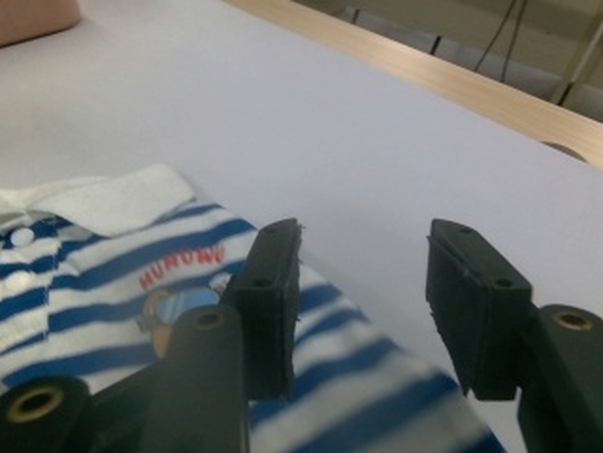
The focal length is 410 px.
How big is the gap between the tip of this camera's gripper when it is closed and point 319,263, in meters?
0.108

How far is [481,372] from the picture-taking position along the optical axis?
0.234 ft

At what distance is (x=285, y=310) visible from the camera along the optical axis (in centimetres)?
7.5

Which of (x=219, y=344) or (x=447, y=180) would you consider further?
(x=447, y=180)

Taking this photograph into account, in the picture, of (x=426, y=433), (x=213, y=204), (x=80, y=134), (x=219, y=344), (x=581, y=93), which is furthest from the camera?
(x=581, y=93)

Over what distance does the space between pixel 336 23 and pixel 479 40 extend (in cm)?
102.6

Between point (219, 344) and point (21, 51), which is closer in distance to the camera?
point (219, 344)

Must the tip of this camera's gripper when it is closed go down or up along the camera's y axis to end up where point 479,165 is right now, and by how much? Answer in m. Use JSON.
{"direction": "up", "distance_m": 0.051}

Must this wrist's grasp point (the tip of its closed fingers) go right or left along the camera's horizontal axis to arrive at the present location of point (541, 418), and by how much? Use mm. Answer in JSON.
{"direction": "right", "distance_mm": 21}

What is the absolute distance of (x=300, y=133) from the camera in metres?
0.294

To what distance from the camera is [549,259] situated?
0.727 ft

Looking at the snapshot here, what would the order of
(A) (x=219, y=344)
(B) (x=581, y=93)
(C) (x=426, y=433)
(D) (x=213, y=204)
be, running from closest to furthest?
(A) (x=219, y=344) < (C) (x=426, y=433) < (D) (x=213, y=204) < (B) (x=581, y=93)

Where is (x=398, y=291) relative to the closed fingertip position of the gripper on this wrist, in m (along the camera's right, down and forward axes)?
(0.034, 0.025, 0.096)

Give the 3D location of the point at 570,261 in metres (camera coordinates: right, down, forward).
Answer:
(0.152, 0.020, 0.221)

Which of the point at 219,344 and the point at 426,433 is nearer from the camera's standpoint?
the point at 219,344

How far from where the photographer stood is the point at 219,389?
54mm

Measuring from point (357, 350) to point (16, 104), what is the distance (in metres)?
0.301

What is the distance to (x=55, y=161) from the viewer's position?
10.60 inches

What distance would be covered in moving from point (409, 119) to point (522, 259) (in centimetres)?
13.8

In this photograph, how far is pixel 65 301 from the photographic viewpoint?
0.198 meters

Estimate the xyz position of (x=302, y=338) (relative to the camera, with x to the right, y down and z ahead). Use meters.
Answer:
(0.001, 0.051, 0.185)

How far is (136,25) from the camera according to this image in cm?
39.9

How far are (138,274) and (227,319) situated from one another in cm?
15.3

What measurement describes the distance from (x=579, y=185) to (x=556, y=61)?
3.875 ft

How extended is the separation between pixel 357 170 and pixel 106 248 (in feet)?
0.506

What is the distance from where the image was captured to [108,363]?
0.179 meters

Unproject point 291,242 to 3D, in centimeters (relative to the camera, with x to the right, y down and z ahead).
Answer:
(-0.2, 0.4, 9.5)
